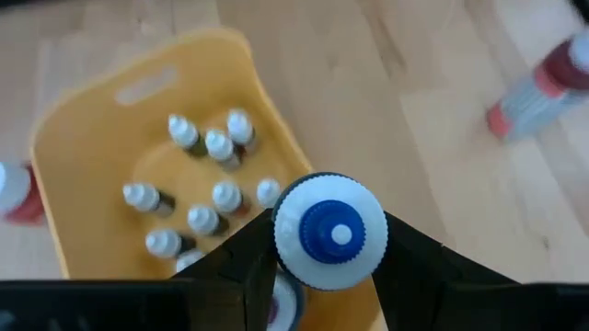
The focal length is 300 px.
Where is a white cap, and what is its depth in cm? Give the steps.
Location: (15, 177)
Opposite edges: (15, 165), (15, 208)
Size in the image = 208 − 165 = 43 px
Physical size ≈ 2.3 cm
Depth = focal length × physical size / size in the image = 300 × 2.3 / 43 = 16.0 cm
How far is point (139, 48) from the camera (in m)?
0.29
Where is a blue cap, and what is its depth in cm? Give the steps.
Location: (332, 231)
Opposite edges: (299, 231), (364, 231)
Size in the image = 364 − 299 = 65 px
Physical size ≈ 1.5 cm
Depth = focal length × physical size / size in the image = 300 × 1.5 / 65 = 6.9 cm
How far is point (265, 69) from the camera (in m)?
0.28
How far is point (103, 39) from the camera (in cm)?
30.2
